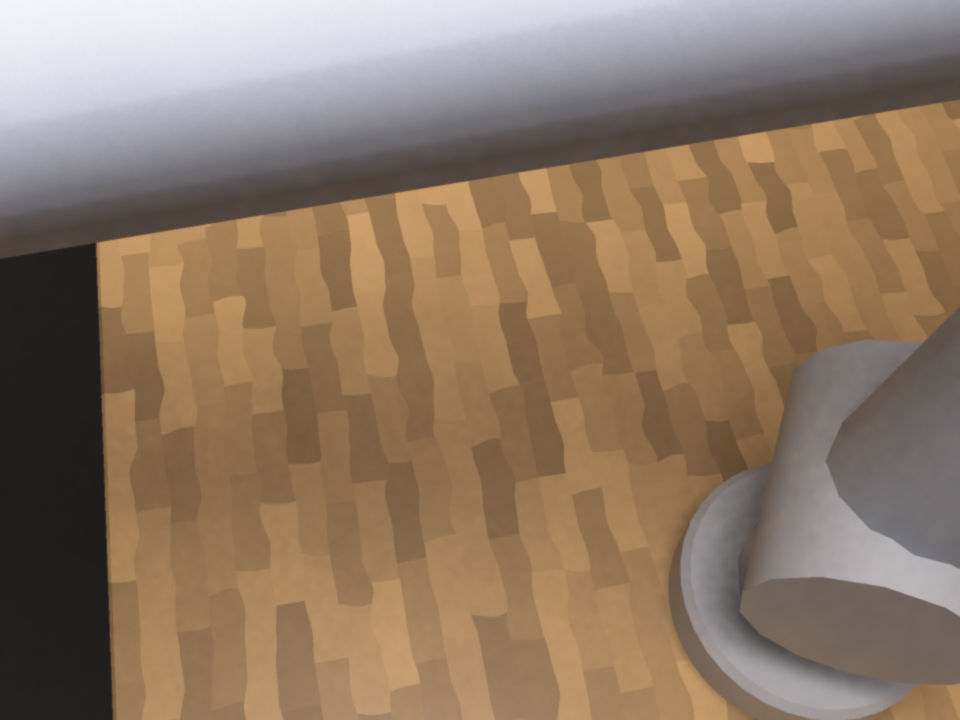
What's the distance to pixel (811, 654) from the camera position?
Approximately 18.8 inches
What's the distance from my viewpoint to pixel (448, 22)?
Approximately 6.3 inches
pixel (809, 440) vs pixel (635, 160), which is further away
Pixel (635, 160)
